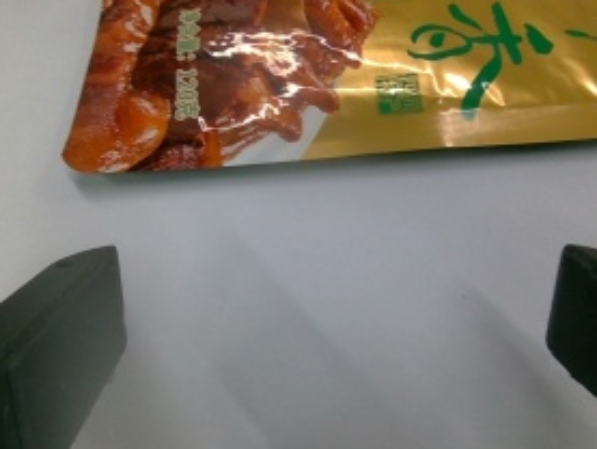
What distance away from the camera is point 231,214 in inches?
5.31

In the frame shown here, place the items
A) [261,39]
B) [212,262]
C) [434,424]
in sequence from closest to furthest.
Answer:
[434,424] → [212,262] → [261,39]

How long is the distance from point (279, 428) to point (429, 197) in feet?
0.239

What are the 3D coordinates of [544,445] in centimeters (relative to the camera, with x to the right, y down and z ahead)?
(5.4, 4.9, 10.2)

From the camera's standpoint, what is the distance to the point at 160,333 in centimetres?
12.1

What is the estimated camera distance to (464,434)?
104 mm

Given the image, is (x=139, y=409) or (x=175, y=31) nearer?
(x=139, y=409)

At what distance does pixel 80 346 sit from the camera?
0.074 meters

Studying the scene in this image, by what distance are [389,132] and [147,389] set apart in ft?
0.310

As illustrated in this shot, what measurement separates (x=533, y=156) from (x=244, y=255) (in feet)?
0.286

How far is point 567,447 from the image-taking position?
0.101 metres

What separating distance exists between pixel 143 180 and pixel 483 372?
0.356ft

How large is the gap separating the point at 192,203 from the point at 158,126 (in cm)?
2.6

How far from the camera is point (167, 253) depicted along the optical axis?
131 mm

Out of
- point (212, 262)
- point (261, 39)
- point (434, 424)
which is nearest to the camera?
point (434, 424)

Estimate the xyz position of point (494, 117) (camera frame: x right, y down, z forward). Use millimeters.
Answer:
(56, -30, 134)

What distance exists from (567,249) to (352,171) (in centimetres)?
6.6

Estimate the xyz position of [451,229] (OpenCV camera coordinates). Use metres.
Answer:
(0.041, 0.002, 0.127)

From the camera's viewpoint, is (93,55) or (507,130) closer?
(507,130)

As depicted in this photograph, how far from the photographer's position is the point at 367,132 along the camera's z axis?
13.5cm

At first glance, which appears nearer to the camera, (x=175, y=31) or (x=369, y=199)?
(x=369, y=199)

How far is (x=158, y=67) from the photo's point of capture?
15.0 centimetres

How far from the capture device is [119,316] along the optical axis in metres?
0.089
